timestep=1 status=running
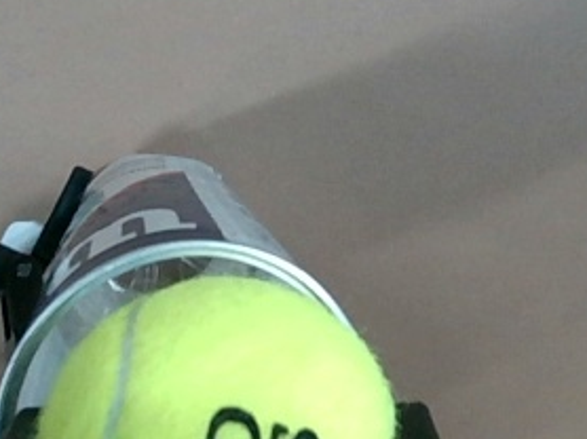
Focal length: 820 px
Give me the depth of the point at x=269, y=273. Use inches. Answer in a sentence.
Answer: In this image, the depth of the point at x=269, y=273 is roughly 7.3 inches.
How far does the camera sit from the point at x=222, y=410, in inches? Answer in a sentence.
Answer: The camera is separated from the point at x=222, y=410 by 5.2 inches.
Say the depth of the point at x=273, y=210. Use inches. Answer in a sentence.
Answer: From the viewpoint of this photo, the point at x=273, y=210 is 14.5 inches away.
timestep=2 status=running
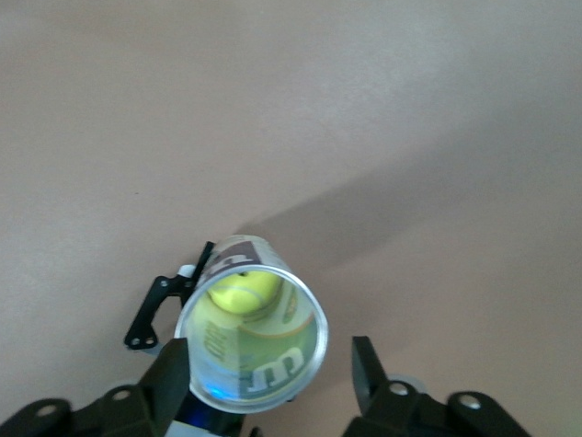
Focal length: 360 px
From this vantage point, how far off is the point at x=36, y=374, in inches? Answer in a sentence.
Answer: Seen from the camera, the point at x=36, y=374 lies at a depth of 14.7 inches.
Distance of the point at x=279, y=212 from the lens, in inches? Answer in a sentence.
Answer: From the viewpoint of this photo, the point at x=279, y=212 is 15.0 inches away.
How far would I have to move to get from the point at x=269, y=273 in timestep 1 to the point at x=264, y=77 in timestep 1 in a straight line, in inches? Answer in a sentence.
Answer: The estimated distance from the point at x=264, y=77 in timestep 1 to the point at x=269, y=273 in timestep 1 is 7.2 inches.
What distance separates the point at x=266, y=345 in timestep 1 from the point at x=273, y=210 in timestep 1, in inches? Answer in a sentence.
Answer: Measured point to point, the point at x=266, y=345 in timestep 1 and the point at x=273, y=210 in timestep 1 are 9.1 inches apart.
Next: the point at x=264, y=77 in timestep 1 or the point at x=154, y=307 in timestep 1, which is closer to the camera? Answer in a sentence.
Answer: Of the point at x=264, y=77 in timestep 1 and the point at x=154, y=307 in timestep 1, the one in front from the camera's view is the point at x=154, y=307 in timestep 1.
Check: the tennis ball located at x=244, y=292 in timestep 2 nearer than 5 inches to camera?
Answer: no
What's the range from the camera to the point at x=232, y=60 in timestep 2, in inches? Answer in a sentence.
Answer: The camera is separated from the point at x=232, y=60 in timestep 2 by 14.2 inches.
